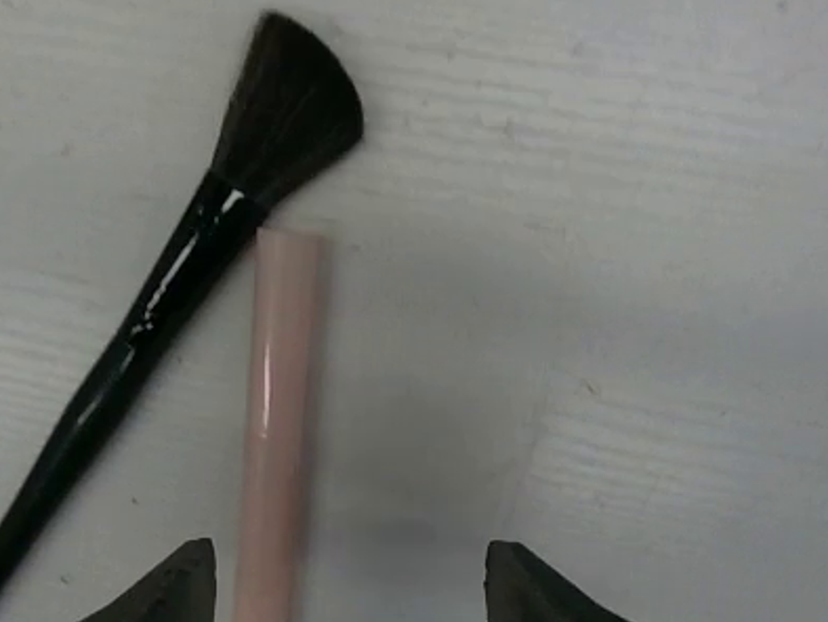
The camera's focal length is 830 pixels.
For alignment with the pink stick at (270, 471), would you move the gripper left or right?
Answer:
left
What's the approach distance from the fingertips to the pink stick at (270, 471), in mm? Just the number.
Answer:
33
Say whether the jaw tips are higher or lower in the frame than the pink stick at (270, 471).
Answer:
lower
